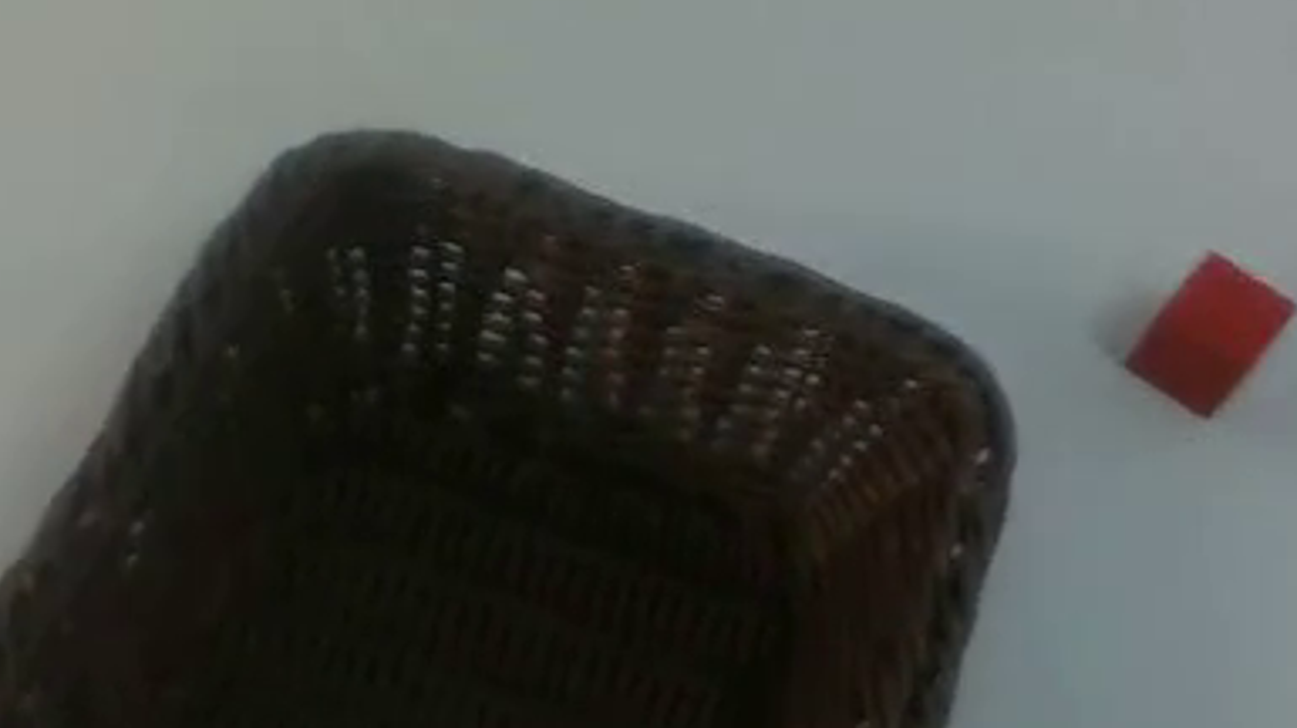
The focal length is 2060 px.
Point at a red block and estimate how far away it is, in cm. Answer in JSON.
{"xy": [1214, 328], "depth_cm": 56.6}
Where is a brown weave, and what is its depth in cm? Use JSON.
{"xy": [436, 722], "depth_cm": 49.0}
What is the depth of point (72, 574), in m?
0.44
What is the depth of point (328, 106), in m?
0.59
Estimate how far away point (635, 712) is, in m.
0.50
